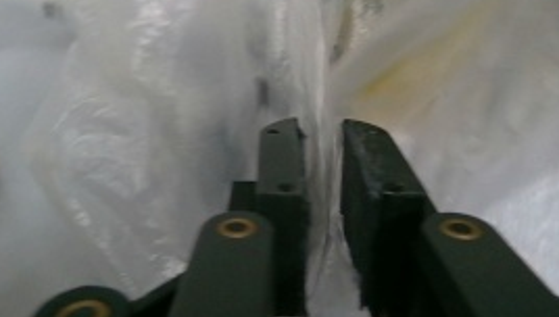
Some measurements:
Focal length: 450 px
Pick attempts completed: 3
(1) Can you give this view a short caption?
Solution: Gripper over wrinkled clear film
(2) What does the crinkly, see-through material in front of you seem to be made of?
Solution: It seems to be made of thin, clear plastic.
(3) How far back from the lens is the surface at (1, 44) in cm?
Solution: About 11.7 cm.
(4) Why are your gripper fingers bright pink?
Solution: My gripper fingers aren't pink; they're black or very dark.
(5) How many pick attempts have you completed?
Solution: I have completed 3 pick attempts.
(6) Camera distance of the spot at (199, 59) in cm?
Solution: About 12.5 cm.
